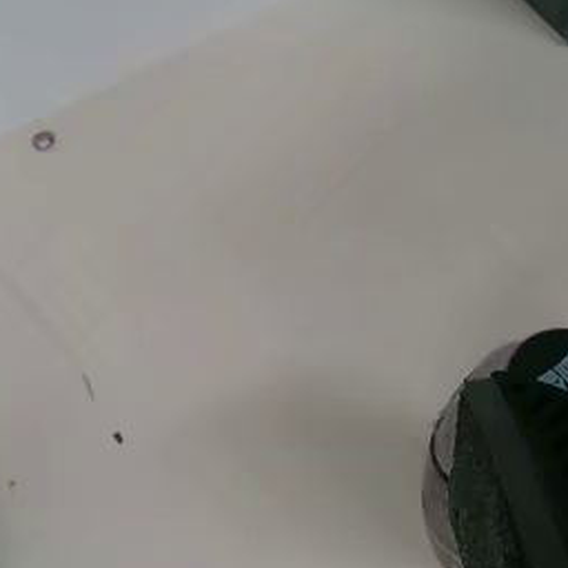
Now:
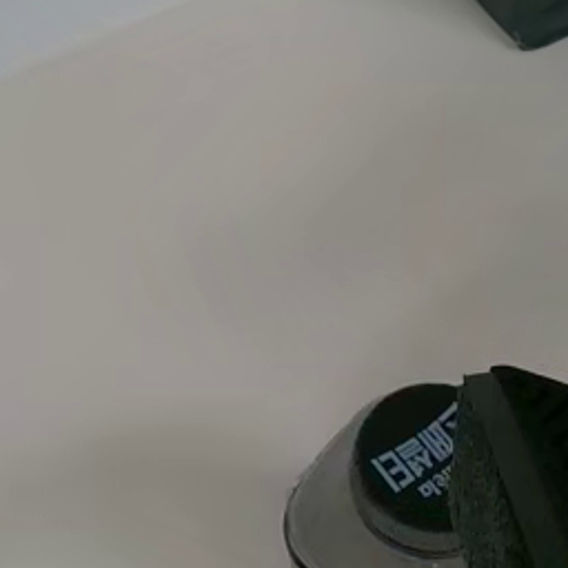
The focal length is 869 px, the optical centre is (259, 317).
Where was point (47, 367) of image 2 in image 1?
[174, 340]
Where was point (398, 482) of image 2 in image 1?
hidden
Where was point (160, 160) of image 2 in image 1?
[255, 156]
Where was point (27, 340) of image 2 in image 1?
[154, 318]
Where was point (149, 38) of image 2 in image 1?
[233, 46]
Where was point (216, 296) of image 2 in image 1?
[316, 273]
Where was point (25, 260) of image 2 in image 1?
[144, 248]
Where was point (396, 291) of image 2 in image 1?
[474, 264]
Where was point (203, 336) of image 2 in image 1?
[308, 308]
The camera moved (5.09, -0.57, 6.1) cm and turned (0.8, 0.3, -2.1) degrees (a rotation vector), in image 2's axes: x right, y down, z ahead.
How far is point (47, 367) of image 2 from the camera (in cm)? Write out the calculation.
In image 1: (174, 340)
Lens distortion: small
Corrected for the turn = (174, 340) rotated by (-0.8, -0.3, 2.1) degrees = (168, 349)
Parallax in x = 168 - 47 = 121 px
Pixels from centre = 168 - 259 = -91 px
Depth = (focal length · move right - pixels from centre · move ahead) / parallax = (869 · 5.09 - (-91) · 6.1) / 121 = (4423.21 - (-555.1)) / 121 = 4978.31 / 121 = 41.1 cm
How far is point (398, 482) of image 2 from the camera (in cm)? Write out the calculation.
In image 1: hidden, so can't triangulate
Depth by eye ≈ 20.4 cm
